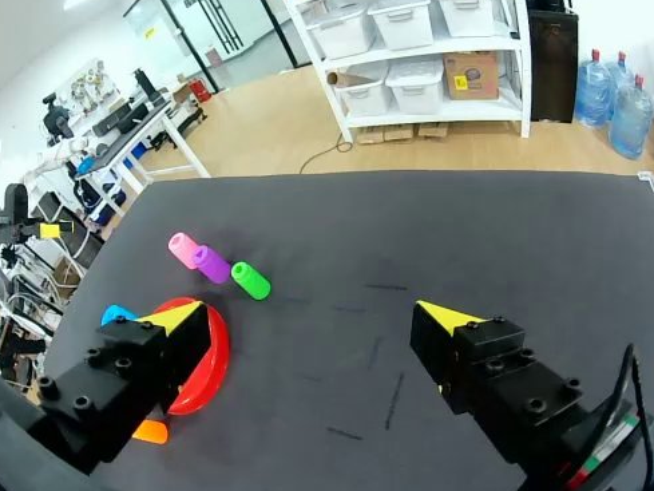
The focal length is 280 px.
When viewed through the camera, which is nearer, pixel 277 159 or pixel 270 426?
pixel 270 426

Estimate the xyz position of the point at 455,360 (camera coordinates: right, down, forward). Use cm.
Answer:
(4.0, 3.7, 7.7)

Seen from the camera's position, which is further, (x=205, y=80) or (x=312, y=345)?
(x=205, y=80)

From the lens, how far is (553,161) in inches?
40.42

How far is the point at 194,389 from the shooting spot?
281 mm

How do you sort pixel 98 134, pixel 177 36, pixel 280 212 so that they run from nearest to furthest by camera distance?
1. pixel 280 212
2. pixel 98 134
3. pixel 177 36

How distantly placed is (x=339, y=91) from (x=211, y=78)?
10.047 ft

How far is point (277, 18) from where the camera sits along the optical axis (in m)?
2.456

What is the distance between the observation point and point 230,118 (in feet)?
9.041

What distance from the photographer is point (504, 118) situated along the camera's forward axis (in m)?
1.146

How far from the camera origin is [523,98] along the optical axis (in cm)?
100.0

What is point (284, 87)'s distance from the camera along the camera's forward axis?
2.734 metres

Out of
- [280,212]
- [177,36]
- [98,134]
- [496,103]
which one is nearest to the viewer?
[280,212]

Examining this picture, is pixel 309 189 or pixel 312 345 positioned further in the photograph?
pixel 309 189

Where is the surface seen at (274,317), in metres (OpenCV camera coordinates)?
(-0.062, 0.089, 0.334)

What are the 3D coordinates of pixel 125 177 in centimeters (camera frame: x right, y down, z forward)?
(-122.5, -37.3, 136.0)

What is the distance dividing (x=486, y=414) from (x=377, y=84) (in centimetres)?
153.0

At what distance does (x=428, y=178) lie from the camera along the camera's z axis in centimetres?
36.9

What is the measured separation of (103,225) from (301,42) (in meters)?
3.018

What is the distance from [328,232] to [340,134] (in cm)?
158.1

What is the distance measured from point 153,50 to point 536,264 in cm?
496.9

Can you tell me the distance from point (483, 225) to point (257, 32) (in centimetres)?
363.8

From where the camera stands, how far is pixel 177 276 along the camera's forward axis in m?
0.442
